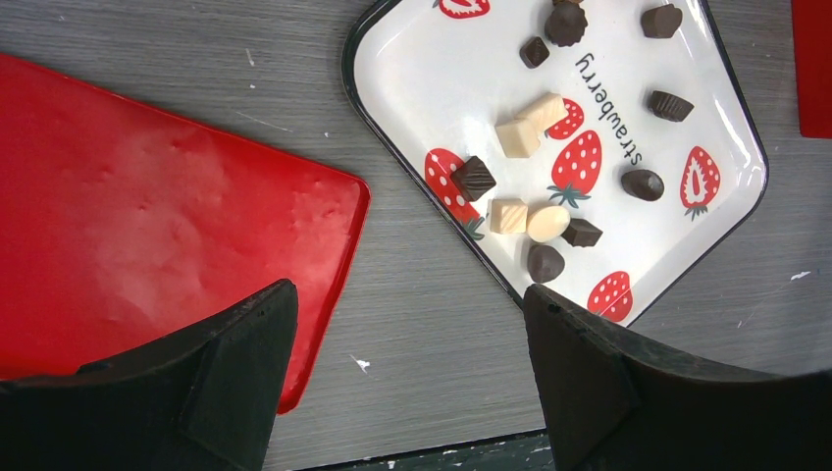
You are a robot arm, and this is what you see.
Operator: What's the chocolate at (472, 179)'s width? (Unit: mm) No need to be exact.
Robot: 26 millimeters
Operator: Range to the white strawberry-print tray? (Unit: mm) No need to be exact.
Robot: 304 millimeters
Operator: Determine the distance from the white strawberry-print tray at (441, 82) to the chocolate at (472, 179). (Unit: mm) No need to be exact.
Robot: 73 millimeters
